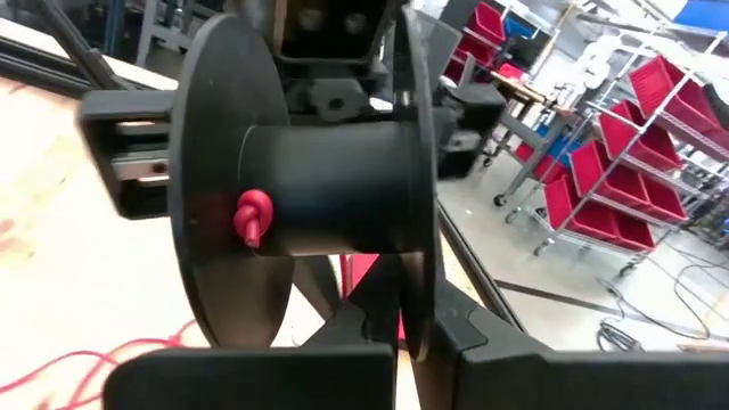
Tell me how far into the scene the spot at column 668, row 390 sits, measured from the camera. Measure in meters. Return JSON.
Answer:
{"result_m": 0.036}
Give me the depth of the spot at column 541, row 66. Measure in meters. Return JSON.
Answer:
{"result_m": 4.315}
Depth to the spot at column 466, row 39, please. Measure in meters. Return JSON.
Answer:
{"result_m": 4.069}
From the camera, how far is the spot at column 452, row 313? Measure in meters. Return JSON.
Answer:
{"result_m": 0.070}
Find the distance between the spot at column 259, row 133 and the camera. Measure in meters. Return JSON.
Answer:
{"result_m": 0.096}
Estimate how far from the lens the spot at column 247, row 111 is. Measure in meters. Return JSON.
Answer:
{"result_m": 0.097}
